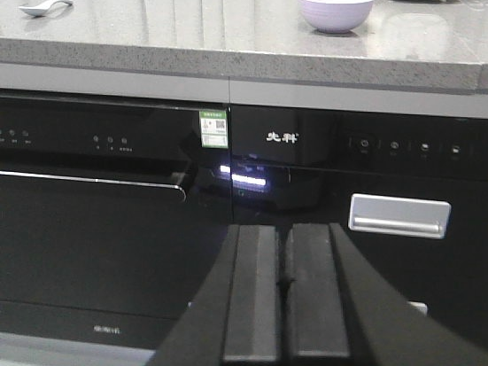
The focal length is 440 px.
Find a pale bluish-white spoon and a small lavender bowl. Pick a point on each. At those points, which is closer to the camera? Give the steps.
Pale bluish-white spoon: at (46, 6), depth: about 82.7 cm
Small lavender bowl: at (336, 10), depth: about 70.7 cm
Comparison: 70.7 < 82.7
Answer: small lavender bowl
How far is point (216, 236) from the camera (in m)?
0.82
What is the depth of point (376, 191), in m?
0.74
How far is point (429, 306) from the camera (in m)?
0.84
